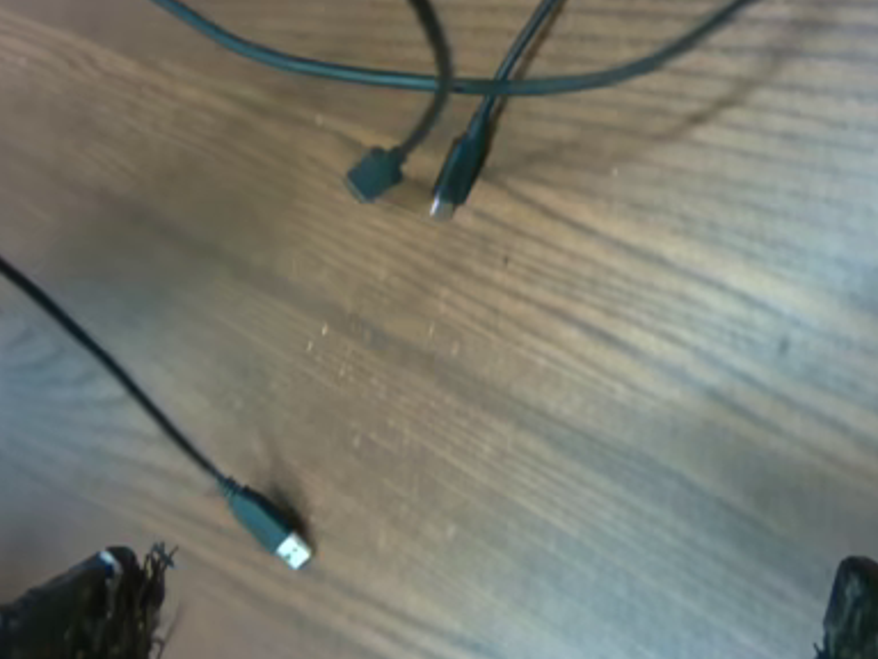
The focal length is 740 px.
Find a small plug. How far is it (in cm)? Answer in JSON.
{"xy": [373, 177], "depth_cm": 30.0}
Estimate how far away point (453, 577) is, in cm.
28.2
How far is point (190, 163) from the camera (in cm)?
35.4
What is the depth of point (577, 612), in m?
0.258
